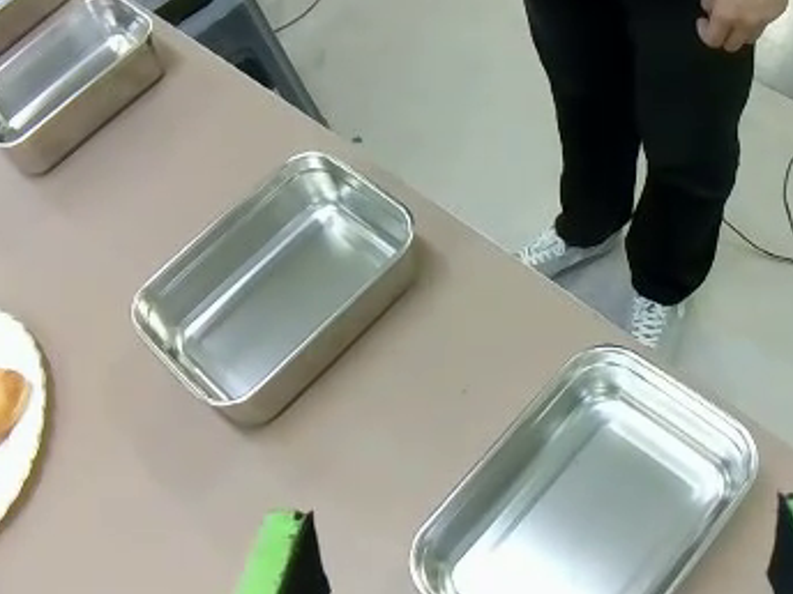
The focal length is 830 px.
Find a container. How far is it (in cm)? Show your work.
Location: (259, 305)
Edges: (182, 379), (374, 187)
Apparent span = sqrt((374 - 182)^2 + (379 - 187)^2) = 272 px
True span ≈ 19.1 cm
Distance = focal length * true span / apparent span = 830 * 19.1 / 272 = 58.3 cm
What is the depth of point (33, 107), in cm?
72.4
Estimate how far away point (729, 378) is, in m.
1.494
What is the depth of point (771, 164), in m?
1.742
